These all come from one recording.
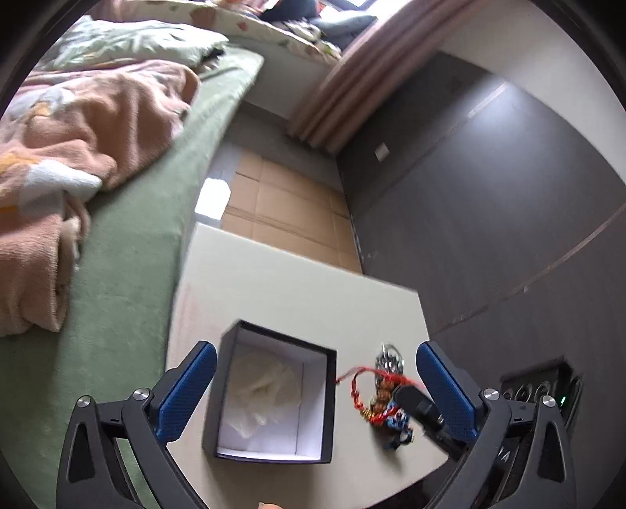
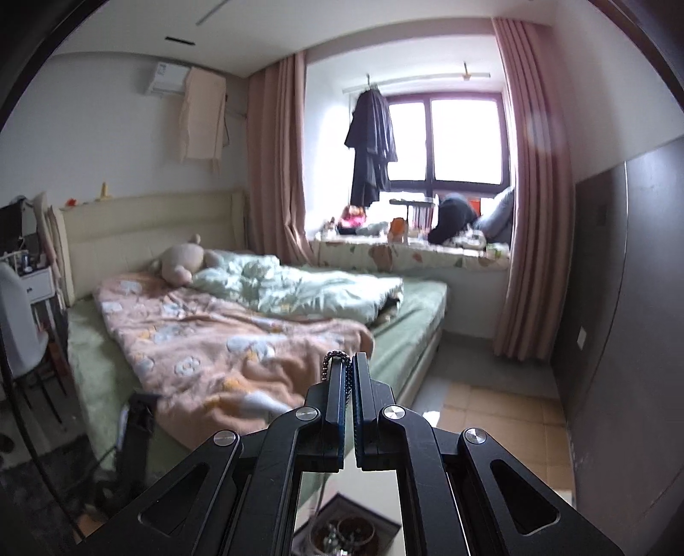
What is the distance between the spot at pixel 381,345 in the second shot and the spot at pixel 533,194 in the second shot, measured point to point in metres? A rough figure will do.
1.20 metres.
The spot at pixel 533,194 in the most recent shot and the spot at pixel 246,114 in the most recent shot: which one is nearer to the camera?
The spot at pixel 533,194 in the most recent shot.
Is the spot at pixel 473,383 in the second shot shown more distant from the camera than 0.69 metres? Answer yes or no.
Yes.
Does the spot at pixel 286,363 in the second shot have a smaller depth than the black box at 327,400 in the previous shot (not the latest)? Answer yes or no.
No.
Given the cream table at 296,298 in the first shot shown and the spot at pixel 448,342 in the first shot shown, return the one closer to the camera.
The cream table at 296,298 in the first shot shown.
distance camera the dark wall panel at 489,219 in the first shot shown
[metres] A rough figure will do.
0.66 metres.
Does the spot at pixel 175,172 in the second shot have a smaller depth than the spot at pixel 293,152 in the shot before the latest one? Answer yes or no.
No.
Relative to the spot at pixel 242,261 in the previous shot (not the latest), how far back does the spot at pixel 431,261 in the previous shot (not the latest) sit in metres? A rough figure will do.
0.55 metres.
